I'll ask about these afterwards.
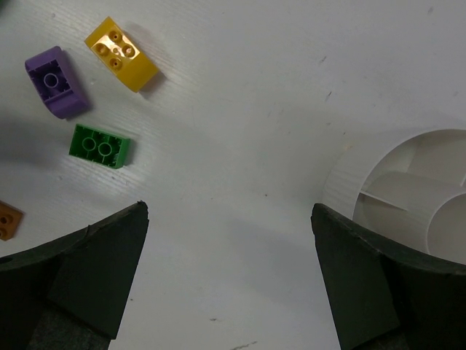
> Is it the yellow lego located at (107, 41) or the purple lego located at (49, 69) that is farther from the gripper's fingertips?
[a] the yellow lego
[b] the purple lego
b
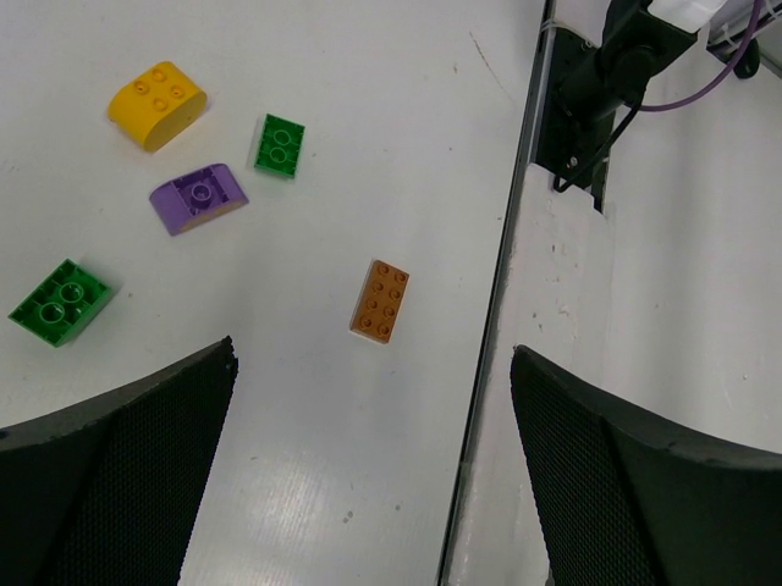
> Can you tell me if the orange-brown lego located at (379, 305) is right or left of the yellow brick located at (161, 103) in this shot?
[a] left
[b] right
b
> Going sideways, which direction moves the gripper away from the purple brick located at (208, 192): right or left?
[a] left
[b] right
b
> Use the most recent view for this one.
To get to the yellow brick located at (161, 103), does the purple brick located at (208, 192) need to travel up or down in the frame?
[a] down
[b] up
b
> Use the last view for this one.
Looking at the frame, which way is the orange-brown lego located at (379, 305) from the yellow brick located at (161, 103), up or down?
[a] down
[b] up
a
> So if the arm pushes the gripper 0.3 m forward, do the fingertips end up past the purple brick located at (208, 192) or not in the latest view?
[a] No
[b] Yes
b
